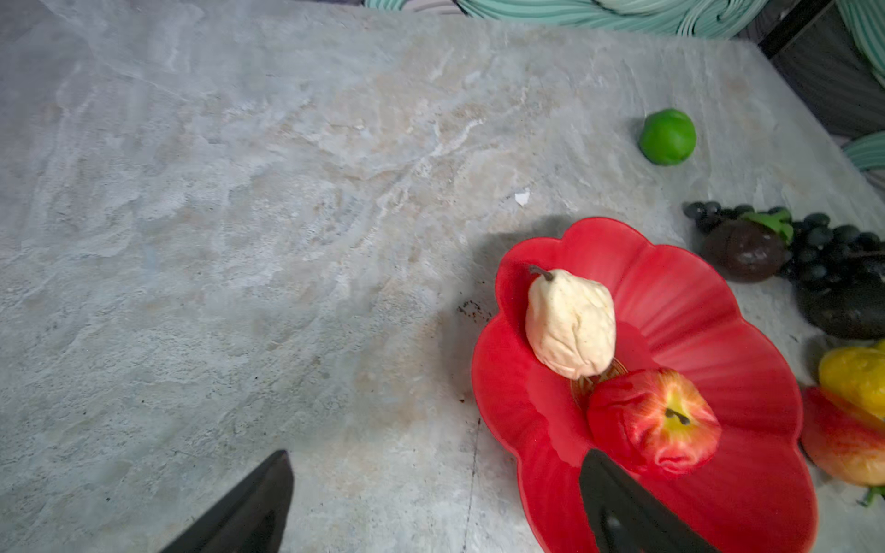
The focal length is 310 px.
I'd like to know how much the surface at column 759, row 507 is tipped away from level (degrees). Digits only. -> 44
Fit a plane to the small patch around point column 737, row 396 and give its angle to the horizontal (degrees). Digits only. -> 48
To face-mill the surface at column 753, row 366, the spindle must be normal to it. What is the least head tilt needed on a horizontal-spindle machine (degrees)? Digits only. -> 41
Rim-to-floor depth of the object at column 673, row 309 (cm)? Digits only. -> 4.9
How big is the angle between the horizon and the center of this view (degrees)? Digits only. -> 62
